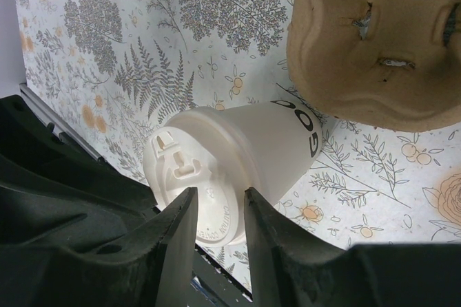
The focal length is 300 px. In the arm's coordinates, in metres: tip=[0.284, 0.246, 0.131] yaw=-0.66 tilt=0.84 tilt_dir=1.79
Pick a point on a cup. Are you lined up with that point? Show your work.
Cup: pixel (228, 151)
Where the gripper would land, going straight down: (273, 159)
Gap right in the picture ≈ -0.003 m
Gap up in the picture ≈ 0.017 m
Picture right, in the arm's axes = (cos(yaw), sin(yaw)) = (cos(-0.66), sin(-0.66)) = (0.790, -0.613)
Picture up, in the arm's axes = (-sin(yaw), cos(yaw)) = (0.613, 0.790)
Move = gap right · picture right + gap up · picture up = -0.003 · (0.790, -0.613) + 0.017 · (0.613, 0.790) = (0.008, 0.015) m
Goal = tip + move = (0.284, 0.246) + (0.008, 0.015) = (0.292, 0.261) m
Length of the move = √(0.008² + 0.015²) = 0.017 m
Lined up (within 0.02 m)? 0.017 < 0.02, so yes
